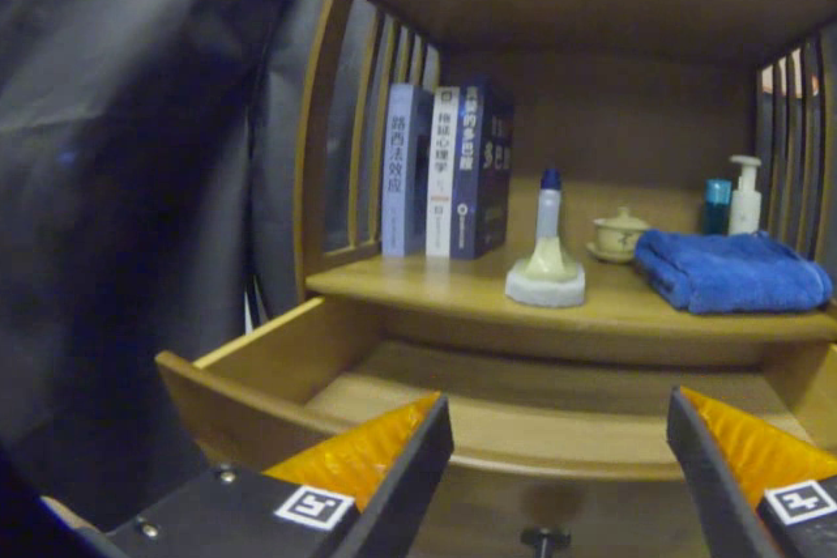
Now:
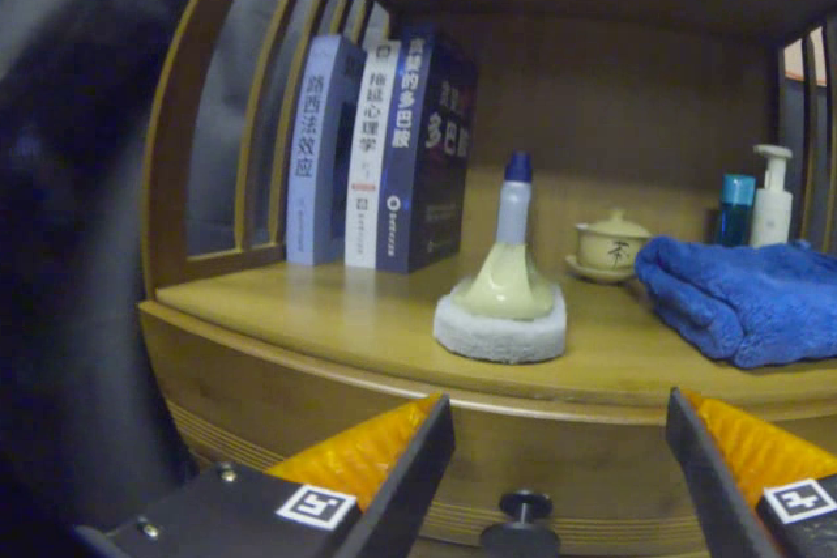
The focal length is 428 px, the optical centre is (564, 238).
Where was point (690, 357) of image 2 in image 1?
[664, 307]
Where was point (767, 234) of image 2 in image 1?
[740, 225]
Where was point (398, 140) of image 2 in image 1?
[464, 164]
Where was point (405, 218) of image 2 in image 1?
[471, 220]
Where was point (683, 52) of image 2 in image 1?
[678, 79]
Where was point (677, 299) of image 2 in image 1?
[657, 272]
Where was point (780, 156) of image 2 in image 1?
[750, 164]
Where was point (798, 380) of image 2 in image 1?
[730, 322]
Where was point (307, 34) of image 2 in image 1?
[386, 80]
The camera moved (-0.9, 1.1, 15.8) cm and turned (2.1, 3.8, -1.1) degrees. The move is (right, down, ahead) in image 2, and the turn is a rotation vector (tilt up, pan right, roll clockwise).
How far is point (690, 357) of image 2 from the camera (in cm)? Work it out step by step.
Same point in image 1: (664, 307)
Lens distortion: too large to triangulate
Estimated depth: about 23.3 cm
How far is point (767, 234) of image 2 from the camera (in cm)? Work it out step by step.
Same point in image 1: (740, 225)
Lens distortion: too large to triangulate
Estimated depth: about 42.5 cm
